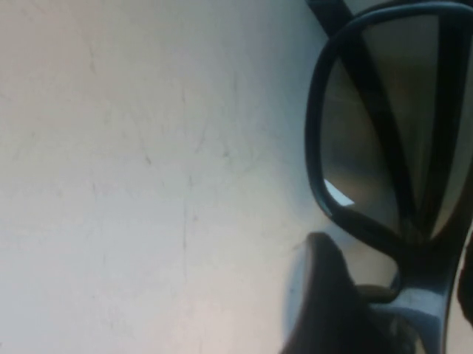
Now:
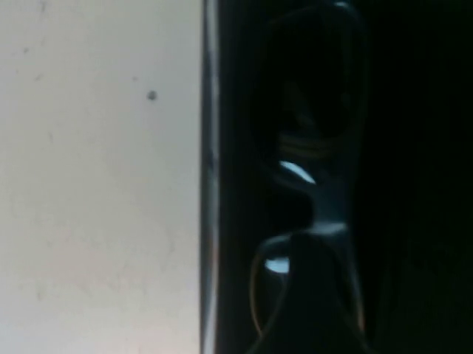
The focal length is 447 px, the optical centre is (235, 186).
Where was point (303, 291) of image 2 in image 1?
on the gripper
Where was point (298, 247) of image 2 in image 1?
on the gripper
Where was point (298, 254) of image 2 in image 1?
on the gripper
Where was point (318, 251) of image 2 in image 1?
on the gripper
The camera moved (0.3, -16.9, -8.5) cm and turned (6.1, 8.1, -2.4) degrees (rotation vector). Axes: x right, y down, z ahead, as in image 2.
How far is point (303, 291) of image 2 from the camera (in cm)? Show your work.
In image 1: it moves with the camera, so can't triangulate
Depth ~ 8.1 cm
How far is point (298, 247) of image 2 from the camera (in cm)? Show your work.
In image 1: it moves with the camera, so can't triangulate
Depth ~ 10.2 cm
